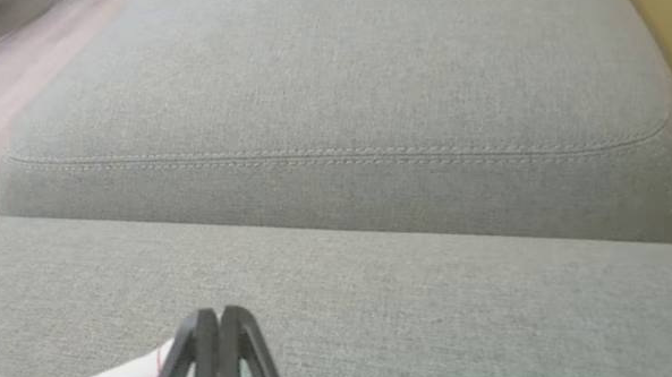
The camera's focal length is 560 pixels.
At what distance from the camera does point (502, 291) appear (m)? around 0.234 metres
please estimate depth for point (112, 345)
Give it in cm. around 21.0 centimetres
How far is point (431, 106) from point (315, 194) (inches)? around 3.8 inches
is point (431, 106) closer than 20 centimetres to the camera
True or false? false
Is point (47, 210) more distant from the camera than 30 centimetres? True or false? true
